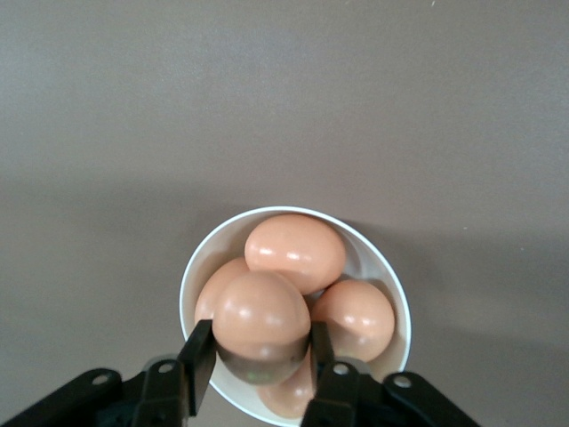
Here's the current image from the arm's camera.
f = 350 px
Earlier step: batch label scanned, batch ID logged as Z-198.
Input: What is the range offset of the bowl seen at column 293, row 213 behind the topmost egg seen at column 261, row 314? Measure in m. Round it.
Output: about 0.04 meters
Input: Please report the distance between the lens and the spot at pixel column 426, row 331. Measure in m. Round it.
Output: about 0.21 meters
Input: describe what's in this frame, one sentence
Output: A black two-fingered gripper is positioned around a brown egg at a white bowl holding several brown eggs, on a plain grey surface.
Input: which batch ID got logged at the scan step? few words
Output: Z-198
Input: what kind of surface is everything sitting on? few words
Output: Plain grey, smooth flat surface
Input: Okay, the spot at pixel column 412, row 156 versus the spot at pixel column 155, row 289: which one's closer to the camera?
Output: the spot at pixel column 412, row 156
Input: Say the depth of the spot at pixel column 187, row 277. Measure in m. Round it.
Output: about 0.18 meters
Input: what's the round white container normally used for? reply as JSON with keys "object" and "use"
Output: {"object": "bowl", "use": "holding or serving food"}
